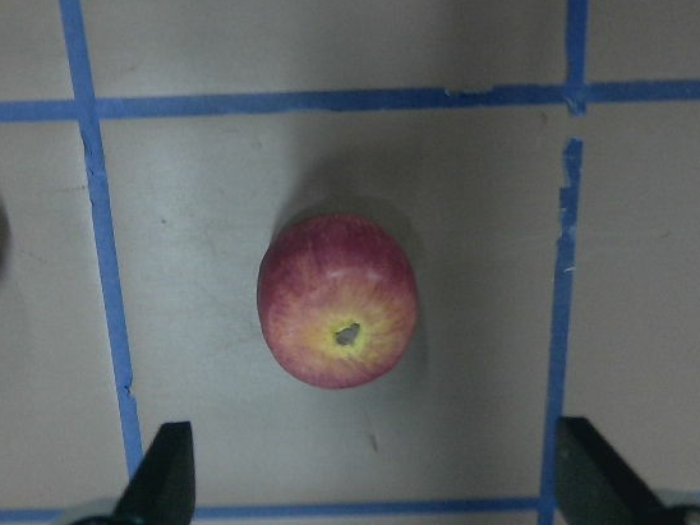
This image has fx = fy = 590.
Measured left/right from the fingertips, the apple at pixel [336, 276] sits 0.3 inches left.
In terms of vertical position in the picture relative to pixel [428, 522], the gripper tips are further up.
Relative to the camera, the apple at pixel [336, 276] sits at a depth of 9.6 inches.
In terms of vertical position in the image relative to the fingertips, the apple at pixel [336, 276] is further up.
